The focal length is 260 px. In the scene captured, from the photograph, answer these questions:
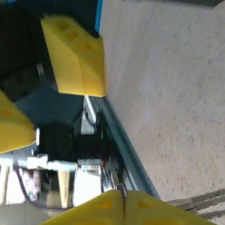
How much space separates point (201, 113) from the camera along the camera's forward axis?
0.828ft

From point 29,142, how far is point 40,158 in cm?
37.3

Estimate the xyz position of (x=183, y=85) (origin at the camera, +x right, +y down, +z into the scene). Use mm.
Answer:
(77, -29, 282)

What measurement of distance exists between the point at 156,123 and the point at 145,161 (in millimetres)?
68

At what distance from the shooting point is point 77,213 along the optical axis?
0.074 m

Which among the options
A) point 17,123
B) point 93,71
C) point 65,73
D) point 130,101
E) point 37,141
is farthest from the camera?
point 37,141

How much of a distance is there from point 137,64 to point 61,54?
10.10 inches

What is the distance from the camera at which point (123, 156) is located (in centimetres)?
46.8

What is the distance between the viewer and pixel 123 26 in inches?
18.72

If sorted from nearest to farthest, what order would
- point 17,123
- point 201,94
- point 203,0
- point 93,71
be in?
point 17,123 → point 93,71 → point 203,0 → point 201,94

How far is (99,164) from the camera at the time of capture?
563 millimetres

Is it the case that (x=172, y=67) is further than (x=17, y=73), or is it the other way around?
(x=172, y=67)

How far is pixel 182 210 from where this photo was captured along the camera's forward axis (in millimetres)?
75

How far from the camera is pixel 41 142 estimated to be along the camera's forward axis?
498 millimetres

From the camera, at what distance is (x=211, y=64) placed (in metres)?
0.236

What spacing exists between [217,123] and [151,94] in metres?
0.141

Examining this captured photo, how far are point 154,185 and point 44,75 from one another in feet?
0.709

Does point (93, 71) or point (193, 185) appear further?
point (193, 185)

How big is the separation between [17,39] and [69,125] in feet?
1.176

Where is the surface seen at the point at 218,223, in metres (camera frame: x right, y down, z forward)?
(0.093, 0.097, 0.228)

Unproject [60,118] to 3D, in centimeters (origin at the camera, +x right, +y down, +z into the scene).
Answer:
(-16.7, 2.0, 85.4)

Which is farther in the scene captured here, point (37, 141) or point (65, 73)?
point (37, 141)

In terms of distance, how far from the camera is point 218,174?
22.8 centimetres
